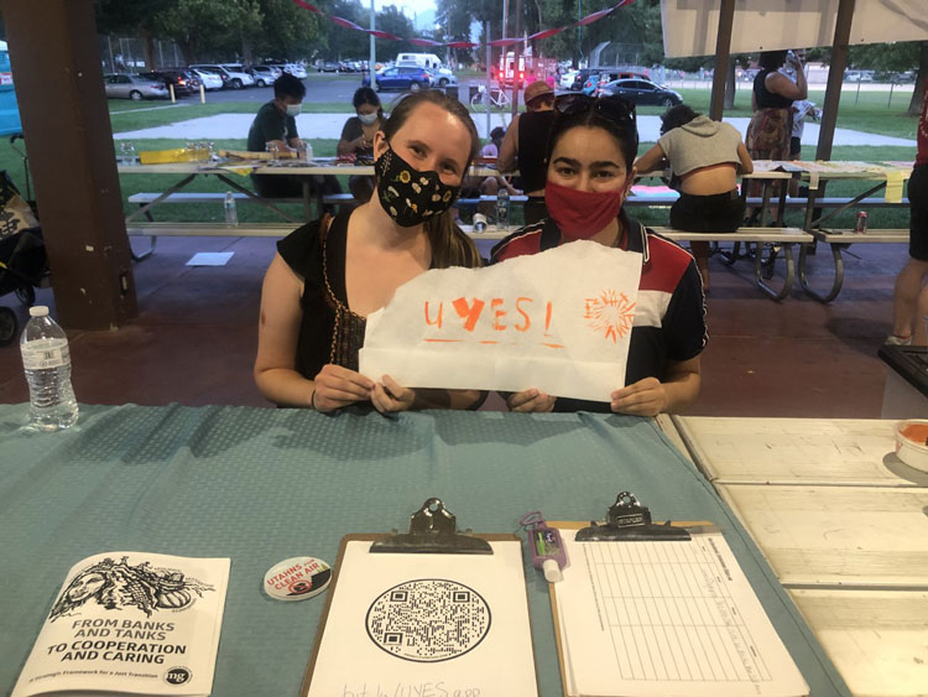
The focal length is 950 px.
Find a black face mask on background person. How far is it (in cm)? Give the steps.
Location: (410, 191)
Edge pixels: (374, 167), (443, 212)
Span in pixels = √((443 − 374)² + (212 − 167)²) = 82 px
Actual span ≈ 14.7 cm
Distance = focal length × actual span / span in pixels = 950 × 14.7 / 82 = 170.3 cm
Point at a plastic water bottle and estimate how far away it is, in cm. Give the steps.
Location: (47, 373)
Edge pixels: (38, 305), (56, 430)
Span in pixels = √((56 − 38)² + (430 − 305)²) = 126 px
Actual span ≈ 22.0 cm
Distance = focal length × actual span / span in pixels = 950 × 22.0 / 126 = 165.9 cm
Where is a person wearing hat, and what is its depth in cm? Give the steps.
Location: (530, 147)
Edge pixels: (526, 224), (533, 82)
Span in pixels = √((533 − 526)² + (224 − 82)²) = 142 px
Actual span ≈ 67.6 cm
Distance = focal length × actual span / span in pixels = 950 × 67.6 / 142 = 452.3 cm
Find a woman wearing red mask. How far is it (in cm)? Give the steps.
Location: (604, 220)
Edge pixels: (569, 94), (661, 411)
Span in pixels = √((661 − 569)² + (411 − 94)²) = 330 px
Actual span ≈ 62.0 cm
Distance = focal length × actual span / span in pixels = 950 × 62.0 / 330 = 178.5 cm
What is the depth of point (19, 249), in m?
4.082
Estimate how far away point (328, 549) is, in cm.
132.7
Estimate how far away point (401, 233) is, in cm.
178.7
